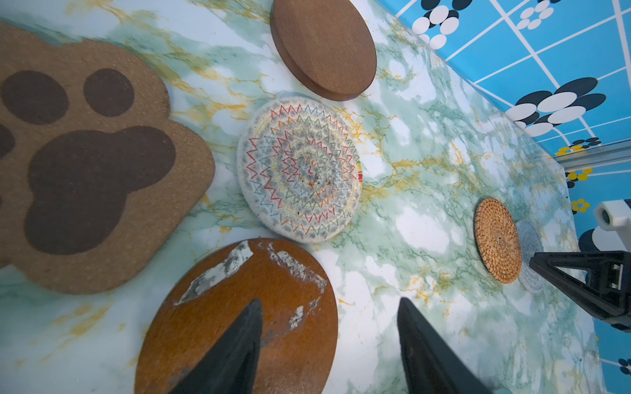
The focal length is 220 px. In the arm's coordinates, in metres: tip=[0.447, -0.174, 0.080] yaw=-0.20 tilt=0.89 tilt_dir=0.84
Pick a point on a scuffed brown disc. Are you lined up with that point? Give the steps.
Scuffed brown disc: pixel (212, 307)
Going straight down, the gripper lands at: (280, 290)
Gap right in the image ≈ -0.038 m
Gap up in the image ≈ -0.006 m
Image right, in the arm's axes = (cos(yaw), sin(yaw)) = (cos(-0.20), sin(-0.20)) = (0.980, -0.199)
Image up, in the arm's axes = (-sin(yaw), cos(yaw)) = (0.199, 0.980)
Move = gap right × image right + gap up × image up = -0.038 × (0.980, -0.199) + (-0.006) × (0.199, 0.980) = (-0.038, 0.002) m
Target = tip + move = (0.447, -0.174) + (-0.038, 0.002) = (0.409, -0.172) m
Distance to move = √((-0.038)² + 0.002²) = 0.038 m
Lined up (within 0.02 m)? 0.038 ≥ 0.02, so no
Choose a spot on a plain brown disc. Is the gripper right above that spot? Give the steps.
Plain brown disc: pixel (324, 45)
Going straight down, the gripper lands at: (280, 290)
Gap right in the image ≈ 0.027 m
Gap up in the image ≈ 0.186 m
Image right, in the arm's axes = (cos(yaw), sin(yaw)) = (cos(-0.20), sin(-0.20)) = (0.980, -0.199)
Image up, in the arm's axes = (-sin(yaw), cos(yaw)) = (0.199, 0.980)
Move = gap right × image right + gap up × image up = 0.027 × (0.980, -0.199) + 0.186 × (0.199, 0.980) = (0.063, 0.177) m
Target = tip + move = (0.447, -0.174) + (0.063, 0.177) = (0.510, 0.003) m
Distance to move = √(0.063² + 0.177²) = 0.188 m
Lined up (within 0.02 m)? 0.188 ≥ 0.02, so no
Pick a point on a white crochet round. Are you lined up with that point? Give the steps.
White crochet round: pixel (299, 171)
Going straight down, the gripper lands at: (280, 290)
Gap right in the image ≈ 0.011 m
Gap up in the image ≈ 0.076 m
Image right, in the arm's axes = (cos(yaw), sin(yaw)) = (cos(-0.20), sin(-0.20)) = (0.980, -0.199)
Image up, in the arm's axes = (-sin(yaw), cos(yaw)) = (0.199, 0.980)
Move = gap right × image right + gap up × image up = 0.011 × (0.980, -0.199) + 0.076 × (0.199, 0.980) = (0.026, 0.072) m
Target = tip + move = (0.447, -0.174) + (0.026, 0.072) = (0.473, -0.102) m
Distance to move = √(0.026² + 0.072²) = 0.077 m
Lined up (within 0.02 m)? 0.077 ≥ 0.02, so no
